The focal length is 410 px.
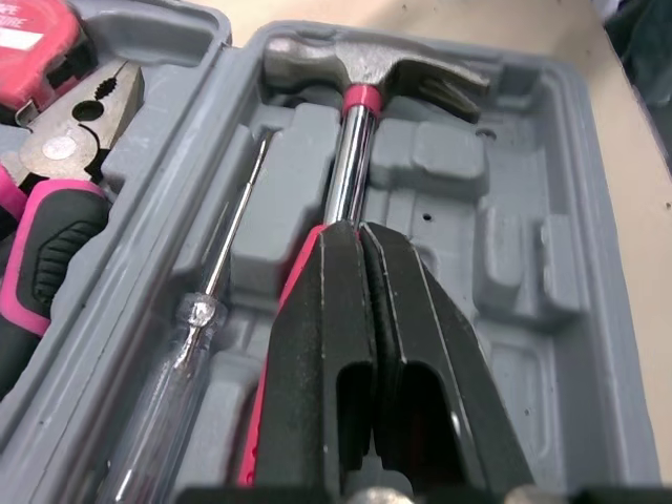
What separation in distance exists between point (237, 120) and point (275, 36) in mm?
38

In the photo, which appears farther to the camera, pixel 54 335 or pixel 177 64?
pixel 177 64

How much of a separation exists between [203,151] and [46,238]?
4.6cm

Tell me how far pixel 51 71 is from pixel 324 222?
111 mm

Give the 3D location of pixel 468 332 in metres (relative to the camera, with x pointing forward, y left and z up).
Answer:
(0.065, -0.021, -0.013)

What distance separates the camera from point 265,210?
11.4 centimetres

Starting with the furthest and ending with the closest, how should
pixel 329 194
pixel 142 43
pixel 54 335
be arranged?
pixel 142 43 → pixel 329 194 → pixel 54 335

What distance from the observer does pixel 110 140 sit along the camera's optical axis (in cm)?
12.4

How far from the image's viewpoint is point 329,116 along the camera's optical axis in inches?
5.31

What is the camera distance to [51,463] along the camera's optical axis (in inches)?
3.14

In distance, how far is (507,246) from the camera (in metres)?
0.113

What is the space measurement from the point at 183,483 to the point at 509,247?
10.0 cm

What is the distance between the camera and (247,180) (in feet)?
0.418

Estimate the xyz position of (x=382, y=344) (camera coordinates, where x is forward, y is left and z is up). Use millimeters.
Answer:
(62, -7, -14)

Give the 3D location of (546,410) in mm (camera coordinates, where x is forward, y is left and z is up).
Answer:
(102, -53, -40)

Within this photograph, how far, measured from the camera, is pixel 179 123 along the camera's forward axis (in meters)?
0.126

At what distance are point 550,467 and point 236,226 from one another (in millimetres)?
99

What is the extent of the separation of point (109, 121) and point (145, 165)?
0.086ft

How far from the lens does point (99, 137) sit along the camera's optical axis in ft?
0.407

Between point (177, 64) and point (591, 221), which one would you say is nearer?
point (591, 221)

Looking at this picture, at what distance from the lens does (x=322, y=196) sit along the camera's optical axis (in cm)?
12.0

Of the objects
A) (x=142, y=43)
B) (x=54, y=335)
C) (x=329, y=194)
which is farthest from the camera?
(x=142, y=43)
